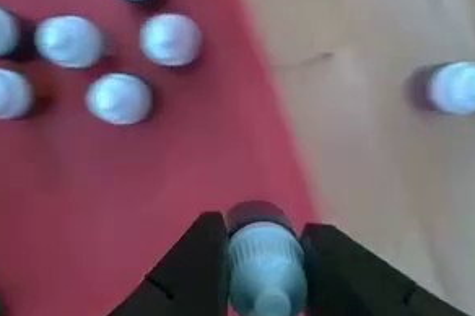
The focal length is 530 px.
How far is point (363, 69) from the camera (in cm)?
21.5
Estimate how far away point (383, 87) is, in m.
0.215
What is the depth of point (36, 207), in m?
0.224
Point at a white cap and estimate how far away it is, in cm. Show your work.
Location: (173, 36)
Edge pixels: (140, 39), (200, 39)
Apparent size = 200 - 140 = 60 px
Actual size: about 2.1 cm
Depth = focal length * actual size / apparent size = 530 * 2.1 / 60 = 18.6 cm
